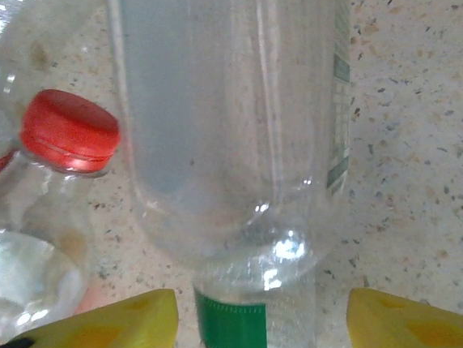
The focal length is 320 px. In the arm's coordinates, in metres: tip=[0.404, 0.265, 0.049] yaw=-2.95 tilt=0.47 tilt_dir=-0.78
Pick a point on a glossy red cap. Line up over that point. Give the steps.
Glossy red cap: pixel (70, 131)
Where the gripper would land: (286, 265)
Error right in the image ≈ -0.061 m
Error up in the image ≈ 0.053 m
Image right, in the arm's axes = (cos(yaw), sin(yaw)) = (cos(-2.95), sin(-2.95)) = (-0.982, -0.190)
Image up, in the arm's axes = (-sin(yaw), cos(yaw)) = (0.190, -0.982)
Move = error right × image right + error up × image up = -0.061 × (-0.982, -0.190) + 0.053 × (0.190, -0.982) = (0.070, -0.040) m
New position = tip + move = (0.404, 0.265) + (0.070, -0.040) = (0.474, 0.225) m
Distance to move = √(0.070² + (-0.040)²) = 0.081 m
Lined up to begin with (within 0.02 m)? 0.081 ≥ 0.02, so no
